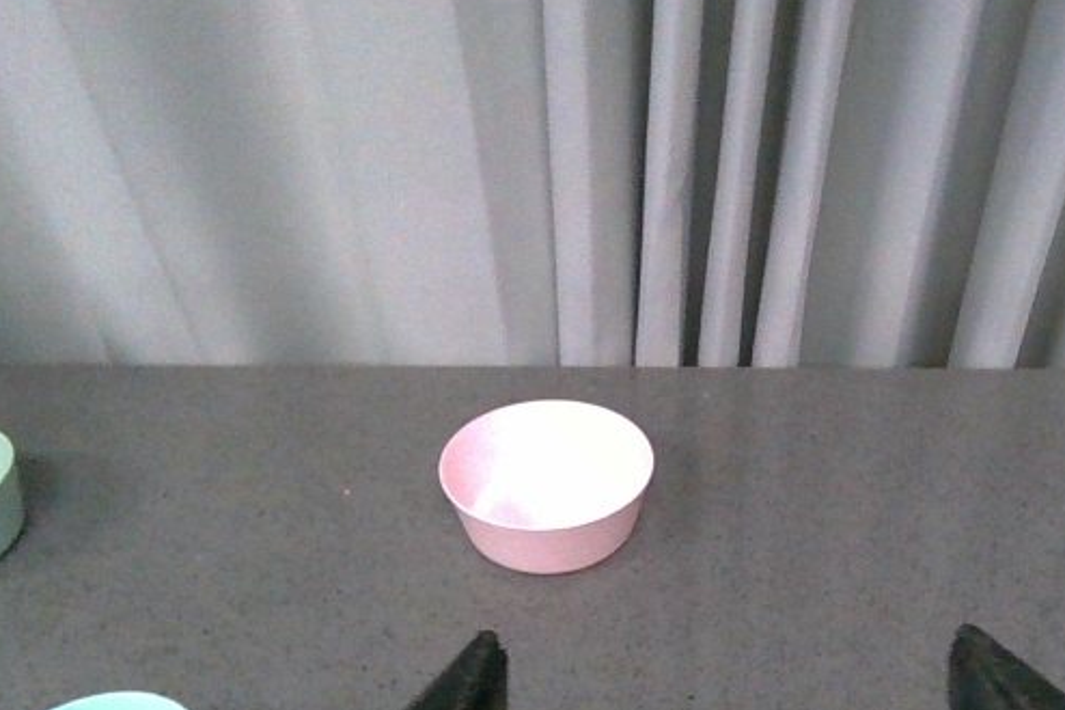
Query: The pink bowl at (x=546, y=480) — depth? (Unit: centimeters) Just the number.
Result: 53.8
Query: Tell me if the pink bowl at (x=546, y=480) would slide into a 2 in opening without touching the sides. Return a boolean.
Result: False
